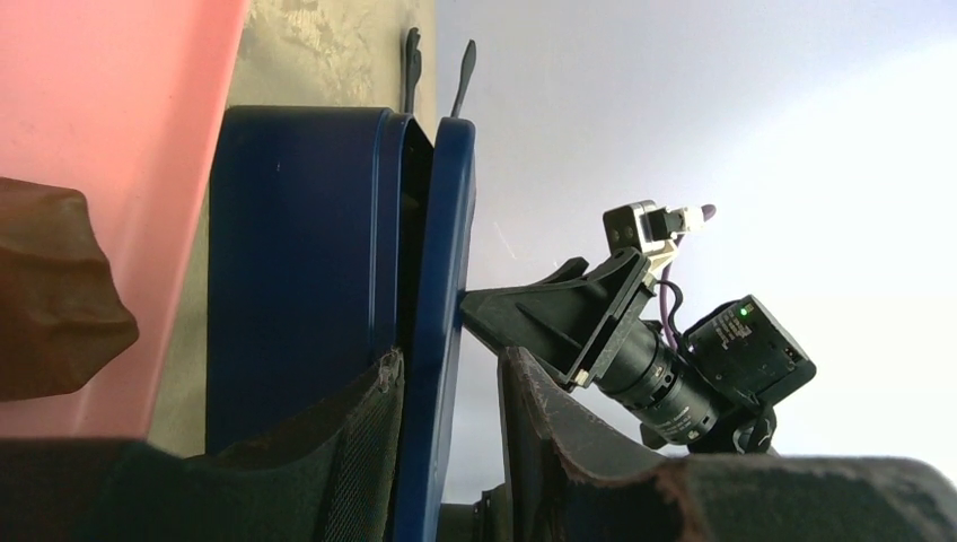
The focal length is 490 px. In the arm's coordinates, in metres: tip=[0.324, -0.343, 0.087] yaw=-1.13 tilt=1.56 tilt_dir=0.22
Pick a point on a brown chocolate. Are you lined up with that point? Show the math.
Brown chocolate: pixel (68, 324)
Spot straight below the gripper: (435, 358)
Offset right in the picture ≈ -0.067 m
Offset up in the picture ≈ -0.018 m (as if seen from straight overhead; perspective puts the point's pixel above the landing spot)
Picture right, in the arm's axes = (cos(yaw), sin(yaw)) = (cos(-1.13), sin(-1.13)) = (0.427, -0.904)
Picture up, in the arm's axes = (-sin(yaw), cos(yaw)) = (0.904, 0.427)
Move = offset right × picture right + offset up × picture up = -0.067 × (0.427, -0.904) + (-0.018) × (0.904, 0.427) = (-0.045, 0.053) m
Target = tip + move = (0.324, -0.343) + (-0.045, 0.053) = (0.279, -0.290) m
Length of the move = √((-0.045)² + 0.053²) = 0.070 m
Lined up (within 0.02 m)? 0.070 ≥ 0.02, so no
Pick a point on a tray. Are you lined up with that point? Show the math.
Tray: pixel (117, 64)
Spot straight below the gripper: (435, 358)
Offset right in the picture ≈ -0.074 m
Offset up in the picture ≈ 0.043 m
Picture right, in the arm's axes = (cos(yaw), sin(yaw)) = (cos(-1.13), sin(-1.13)) = (0.427, -0.904)
Picture up, in the arm's axes = (-sin(yaw), cos(yaw)) = (0.904, 0.427)
Move = offset right × picture right + offset up × picture up = -0.074 × (0.427, -0.904) + 0.043 × (0.904, 0.427) = (0.007, 0.085) m
Target = tip + move = (0.324, -0.343) + (0.007, 0.085) = (0.331, -0.258) m
Length of the move = √(0.007² + 0.085²) = 0.085 m
Lined up (within 0.02 m)? 0.085 ≥ 0.02, so no
